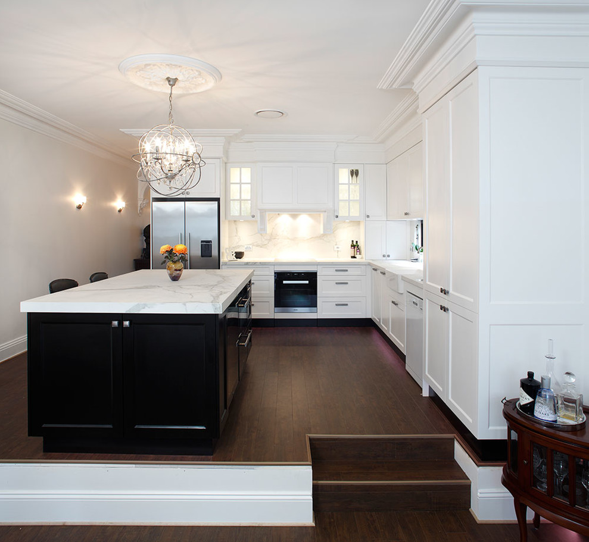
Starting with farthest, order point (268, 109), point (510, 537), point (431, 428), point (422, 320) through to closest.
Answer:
point (268, 109) > point (422, 320) > point (431, 428) > point (510, 537)

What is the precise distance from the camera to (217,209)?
5.50 meters

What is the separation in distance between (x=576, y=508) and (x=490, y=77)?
84.3 inches

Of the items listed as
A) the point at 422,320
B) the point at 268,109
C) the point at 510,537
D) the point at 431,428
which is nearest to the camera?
the point at 510,537

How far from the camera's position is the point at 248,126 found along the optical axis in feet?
16.6

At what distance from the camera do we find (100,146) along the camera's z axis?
5848 millimetres

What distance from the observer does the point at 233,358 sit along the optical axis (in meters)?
2.92

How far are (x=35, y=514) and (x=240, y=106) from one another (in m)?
3.70

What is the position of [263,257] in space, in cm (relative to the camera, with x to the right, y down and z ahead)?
(-46, -20, 619)

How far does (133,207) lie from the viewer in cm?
734

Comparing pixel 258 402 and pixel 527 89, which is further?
pixel 258 402

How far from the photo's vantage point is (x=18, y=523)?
2209mm

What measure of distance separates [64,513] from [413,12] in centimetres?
346

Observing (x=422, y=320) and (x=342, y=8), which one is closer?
(x=342, y=8)

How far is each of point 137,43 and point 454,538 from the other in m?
3.56

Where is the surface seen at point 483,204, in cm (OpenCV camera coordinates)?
(103, -36, 225)

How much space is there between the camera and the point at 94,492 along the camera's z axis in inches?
89.3

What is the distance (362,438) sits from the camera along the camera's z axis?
2593mm

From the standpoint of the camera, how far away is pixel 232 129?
17.0 ft

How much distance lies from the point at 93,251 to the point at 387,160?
433 cm

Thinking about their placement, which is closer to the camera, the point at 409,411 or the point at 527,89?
the point at 527,89

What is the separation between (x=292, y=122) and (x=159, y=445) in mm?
3749

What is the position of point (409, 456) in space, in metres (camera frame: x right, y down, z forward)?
(0.72, 1.16, 2.59)
